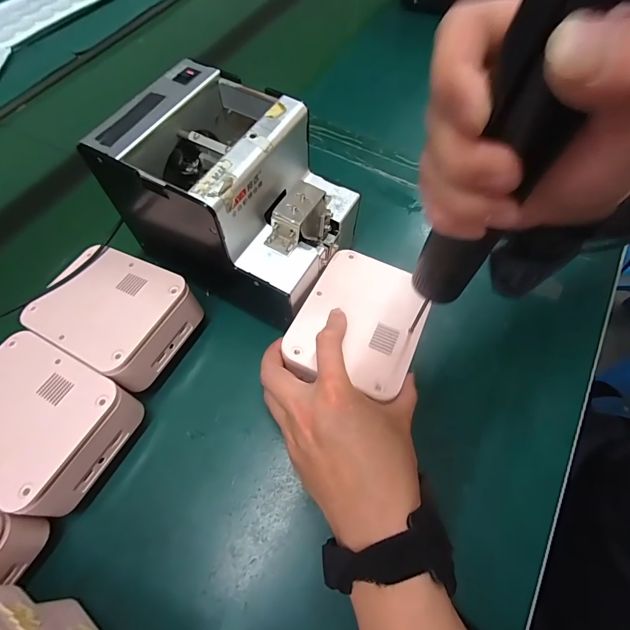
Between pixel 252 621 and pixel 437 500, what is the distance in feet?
0.515

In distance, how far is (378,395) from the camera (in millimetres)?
269

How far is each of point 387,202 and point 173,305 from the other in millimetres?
275

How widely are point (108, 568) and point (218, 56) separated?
0.820 m

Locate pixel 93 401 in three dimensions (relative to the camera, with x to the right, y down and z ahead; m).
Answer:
(-0.162, 0.063, 0.265)

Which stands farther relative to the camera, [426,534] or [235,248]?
[235,248]

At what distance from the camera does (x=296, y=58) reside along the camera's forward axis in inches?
30.60

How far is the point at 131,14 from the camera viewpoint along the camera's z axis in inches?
26.62

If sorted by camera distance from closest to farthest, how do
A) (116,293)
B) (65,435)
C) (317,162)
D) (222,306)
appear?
(65,435)
(116,293)
(222,306)
(317,162)

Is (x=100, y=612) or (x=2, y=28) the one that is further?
(x=2, y=28)

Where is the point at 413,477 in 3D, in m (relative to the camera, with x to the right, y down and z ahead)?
(0.061, 0.100, 0.227)

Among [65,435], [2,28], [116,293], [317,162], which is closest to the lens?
[65,435]

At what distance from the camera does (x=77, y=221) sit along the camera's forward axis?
0.439 m

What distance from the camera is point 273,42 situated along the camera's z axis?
746 millimetres

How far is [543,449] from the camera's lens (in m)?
0.299

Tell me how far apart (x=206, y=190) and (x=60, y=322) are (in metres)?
0.177

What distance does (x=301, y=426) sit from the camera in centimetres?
24.2

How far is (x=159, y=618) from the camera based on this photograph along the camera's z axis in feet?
0.852

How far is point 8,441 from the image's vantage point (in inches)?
10.01

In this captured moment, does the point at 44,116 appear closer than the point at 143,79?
Yes

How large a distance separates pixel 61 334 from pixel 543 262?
13.99 inches

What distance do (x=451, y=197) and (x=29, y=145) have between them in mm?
602

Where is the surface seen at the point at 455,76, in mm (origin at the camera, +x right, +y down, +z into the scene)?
(52, -88, 137)
